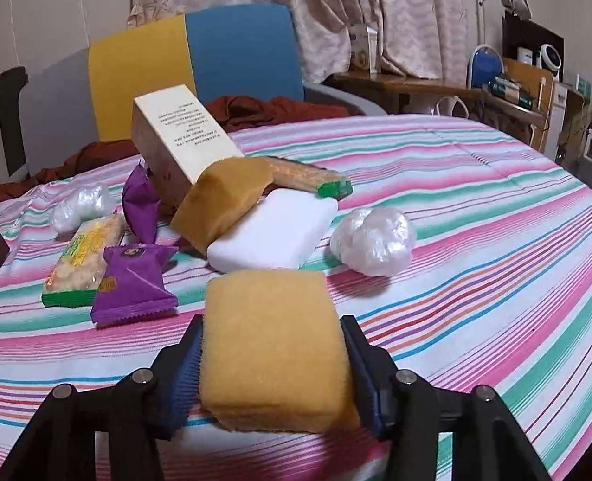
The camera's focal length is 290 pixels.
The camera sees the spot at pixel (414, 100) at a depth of 91cm.
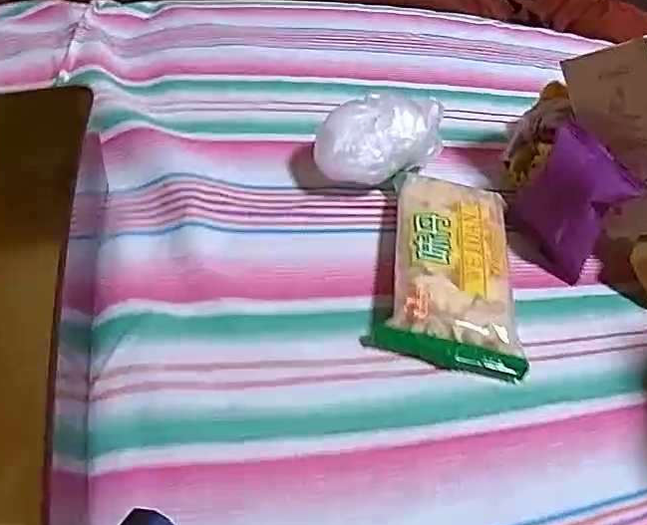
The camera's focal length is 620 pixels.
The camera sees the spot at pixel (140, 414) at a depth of 20cm.
